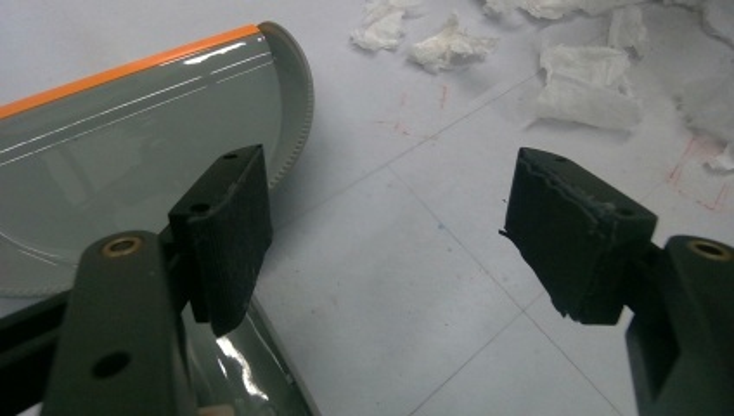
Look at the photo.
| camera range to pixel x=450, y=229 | 6.9 inches |
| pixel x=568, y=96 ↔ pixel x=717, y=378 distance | 7.8 inches |
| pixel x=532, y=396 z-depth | 5.6 inches |
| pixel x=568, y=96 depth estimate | 8.4 inches |
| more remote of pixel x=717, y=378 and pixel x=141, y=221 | Pixel x=141, y=221 |
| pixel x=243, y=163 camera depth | 3.7 inches |
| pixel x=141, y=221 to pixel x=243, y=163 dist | 4.1 inches |
